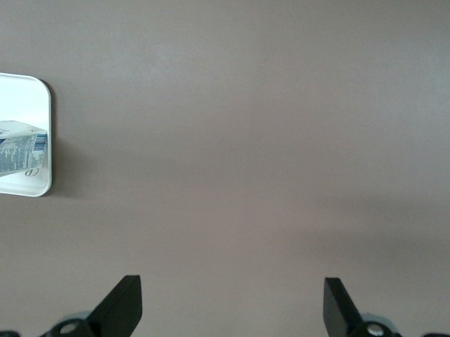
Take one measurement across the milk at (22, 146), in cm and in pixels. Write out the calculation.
Physical size ≈ 8.7 cm
Opposite edges: (22, 123), (22, 171)
Size in pixels = 171 - 123 = 48 px
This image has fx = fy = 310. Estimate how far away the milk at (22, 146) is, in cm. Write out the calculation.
Distance = focal length × physical size / size in pixels = 310 × 8.7 / 48 = 56.2 cm
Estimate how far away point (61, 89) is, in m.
0.56
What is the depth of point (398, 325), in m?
0.61
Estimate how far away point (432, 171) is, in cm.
55.8
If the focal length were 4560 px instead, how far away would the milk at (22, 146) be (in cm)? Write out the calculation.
Distance = focal length × physical size / size in pixels = 4560 × 8.7 / 48 = 826.5 cm
